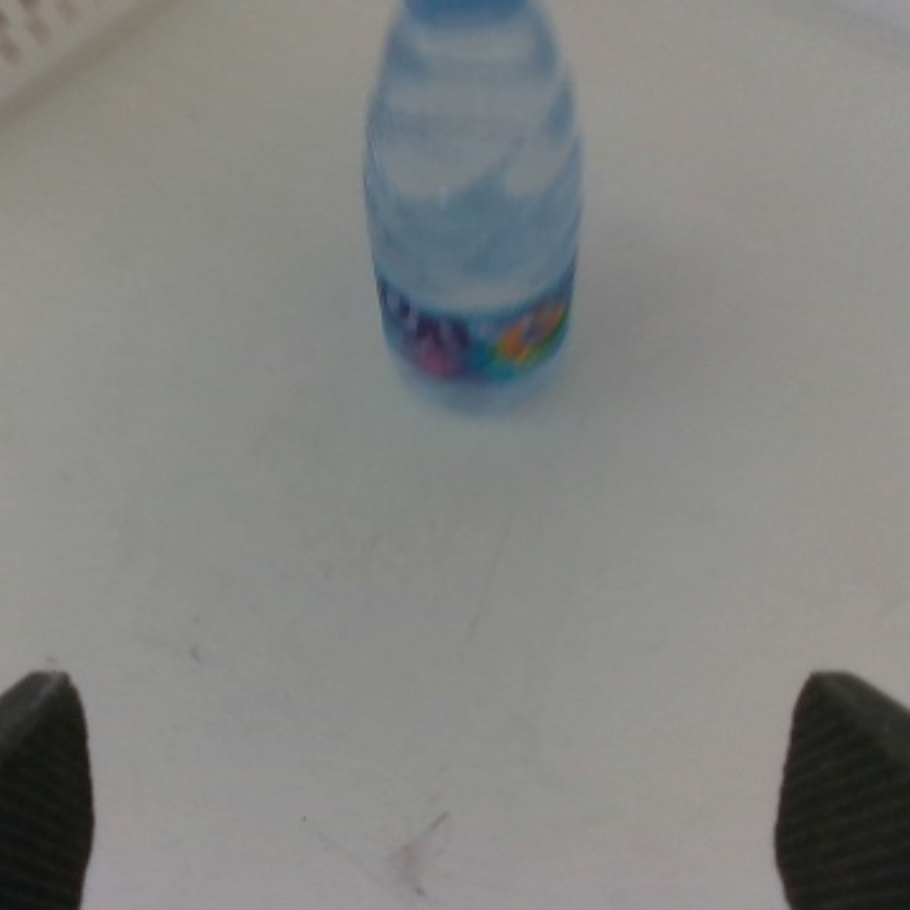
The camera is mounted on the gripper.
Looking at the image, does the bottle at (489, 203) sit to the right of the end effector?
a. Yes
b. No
a
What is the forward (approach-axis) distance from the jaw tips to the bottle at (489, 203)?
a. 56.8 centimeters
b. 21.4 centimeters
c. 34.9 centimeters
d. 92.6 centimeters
b
